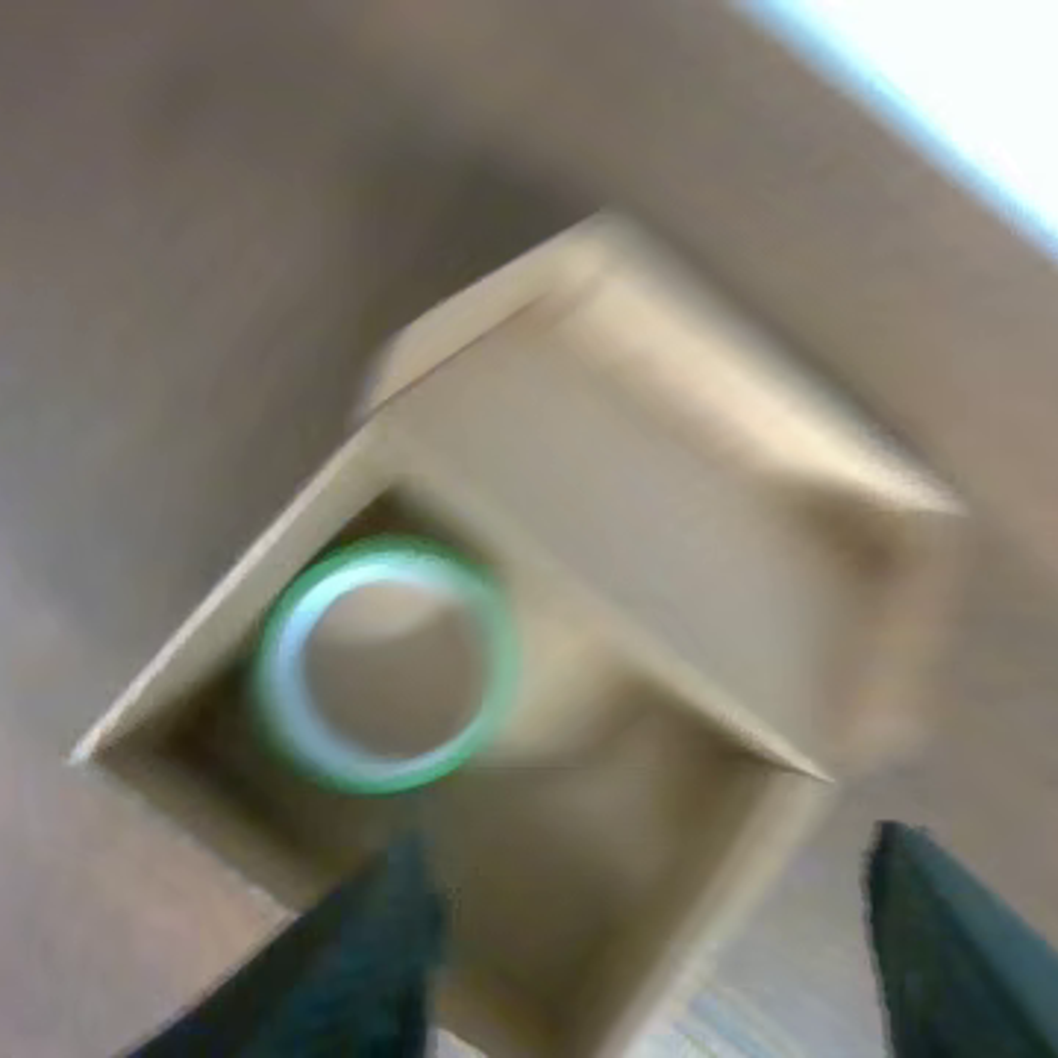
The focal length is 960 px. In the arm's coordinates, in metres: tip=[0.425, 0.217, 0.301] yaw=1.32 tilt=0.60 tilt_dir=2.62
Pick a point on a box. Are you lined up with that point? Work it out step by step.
Box: pixel (706, 527)
Spot straight below the gripper: (526, 716)
Offset right in the image ≈ 0.063 m
Offset up in the image ≈ 0.073 m
Image right, in the arm's axes = (cos(yaw), sin(yaw)) = (cos(1.32), sin(1.32)) = (0.248, 0.969)
Image up, in the arm's axes = (-sin(yaw), cos(yaw)) = (-0.969, 0.248)
Move = offset right × image right + offset up × image up = 0.063 × (0.248, 0.969) + 0.073 × (-0.969, 0.248) = (-0.055, 0.079) m
Goal = tip + move = (0.425, 0.217) + (-0.055, 0.079) = (0.370, 0.296) m
Distance to move = √((-0.055)² + 0.079²) = 0.096 m
Lined up (within 0.02 m)? 0.096 ≥ 0.02, so no
